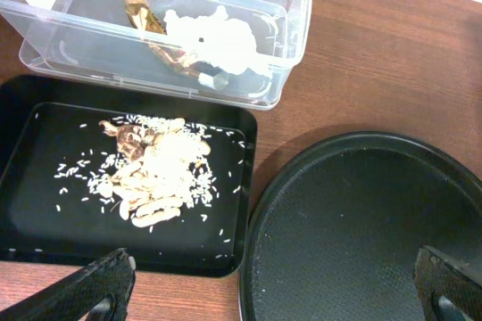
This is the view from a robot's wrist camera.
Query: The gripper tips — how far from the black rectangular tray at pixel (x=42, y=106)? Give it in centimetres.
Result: 38 centimetres
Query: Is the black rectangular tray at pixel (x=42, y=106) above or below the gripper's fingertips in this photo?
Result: above
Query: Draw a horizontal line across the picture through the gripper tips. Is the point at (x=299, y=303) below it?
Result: yes
